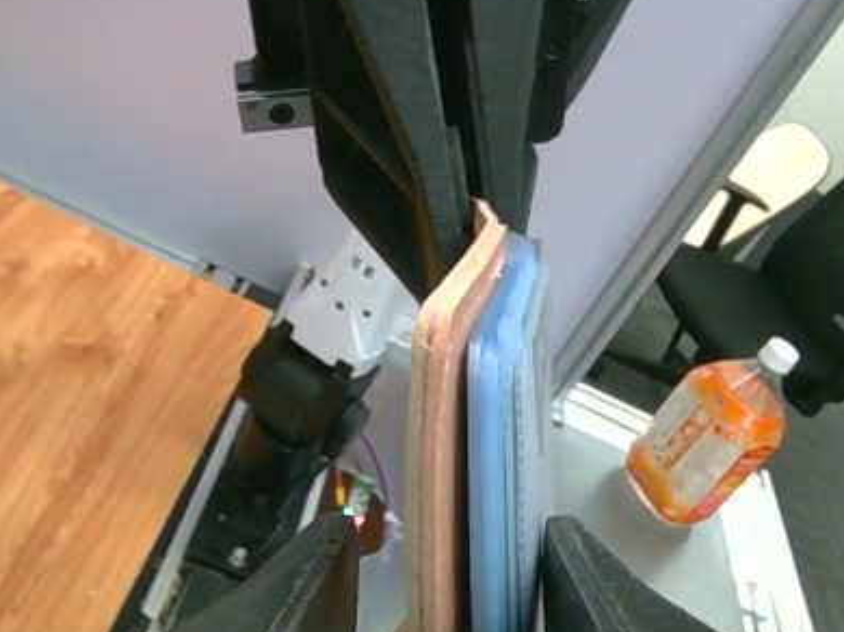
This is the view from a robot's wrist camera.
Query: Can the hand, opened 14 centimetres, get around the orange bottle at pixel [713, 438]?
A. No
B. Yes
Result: B.
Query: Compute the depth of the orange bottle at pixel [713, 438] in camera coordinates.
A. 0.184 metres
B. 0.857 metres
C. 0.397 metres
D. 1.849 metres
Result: B.
